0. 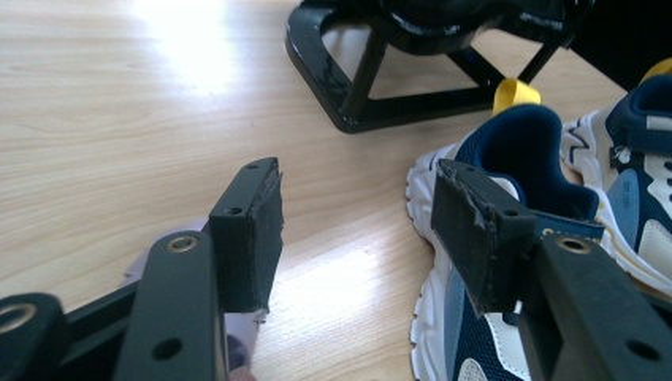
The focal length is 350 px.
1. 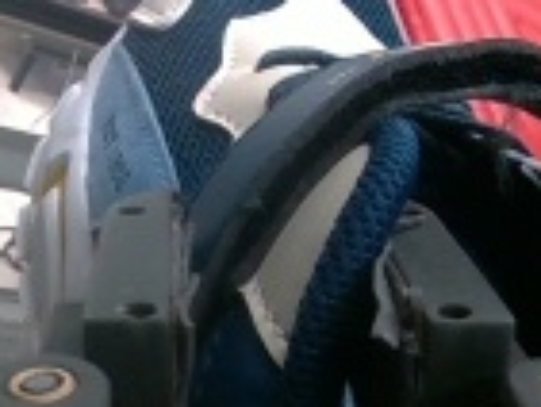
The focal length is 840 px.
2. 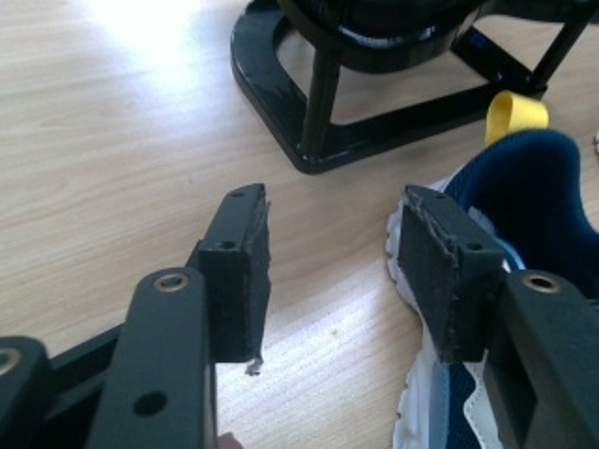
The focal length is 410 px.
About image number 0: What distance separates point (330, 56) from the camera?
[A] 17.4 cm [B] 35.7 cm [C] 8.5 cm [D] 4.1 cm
[B]
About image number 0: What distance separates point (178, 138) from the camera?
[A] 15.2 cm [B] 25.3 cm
[B]
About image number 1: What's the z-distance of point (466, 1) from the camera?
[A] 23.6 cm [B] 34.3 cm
[B]
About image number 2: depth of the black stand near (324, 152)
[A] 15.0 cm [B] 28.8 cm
[B]
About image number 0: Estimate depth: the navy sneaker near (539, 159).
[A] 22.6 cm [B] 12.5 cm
[A]
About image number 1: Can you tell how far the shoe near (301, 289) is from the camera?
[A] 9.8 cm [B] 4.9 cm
[A]
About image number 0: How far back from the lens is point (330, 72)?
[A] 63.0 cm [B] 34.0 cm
[B]
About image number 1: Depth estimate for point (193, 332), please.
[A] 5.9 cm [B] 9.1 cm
[B]
